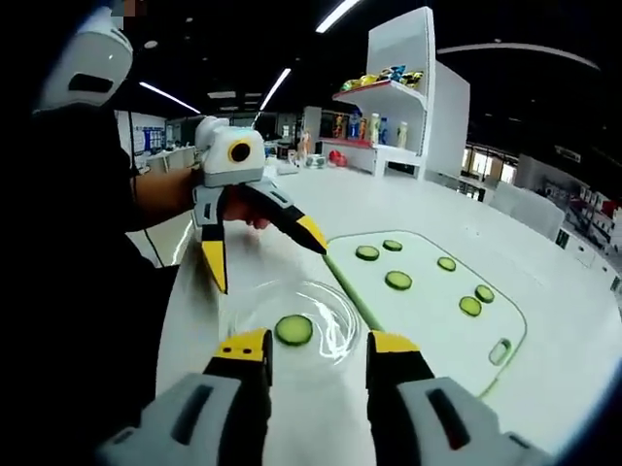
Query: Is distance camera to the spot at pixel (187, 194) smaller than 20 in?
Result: yes
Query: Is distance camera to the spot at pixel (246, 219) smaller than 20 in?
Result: yes
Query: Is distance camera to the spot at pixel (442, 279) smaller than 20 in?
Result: yes
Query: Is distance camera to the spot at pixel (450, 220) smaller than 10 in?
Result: no
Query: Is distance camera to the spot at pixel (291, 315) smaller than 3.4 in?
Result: no
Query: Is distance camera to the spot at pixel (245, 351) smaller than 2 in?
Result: no
